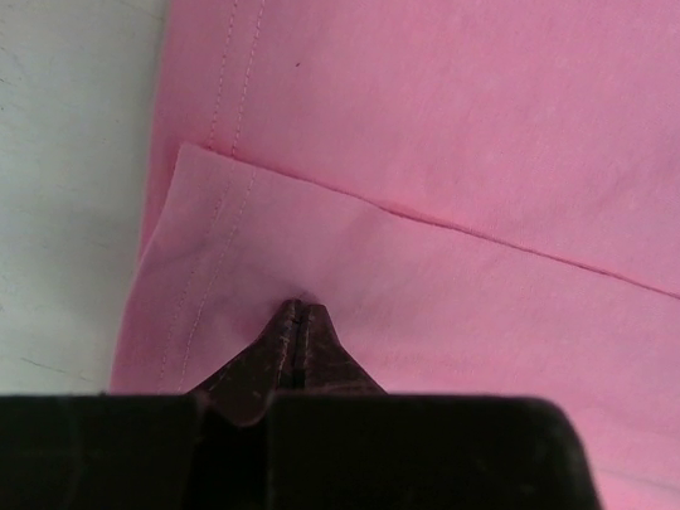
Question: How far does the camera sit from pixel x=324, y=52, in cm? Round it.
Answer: around 13 centimeters

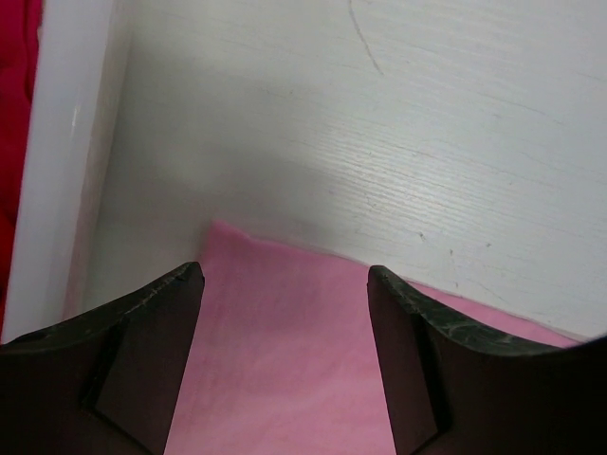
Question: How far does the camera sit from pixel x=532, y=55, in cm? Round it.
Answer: around 18 centimeters

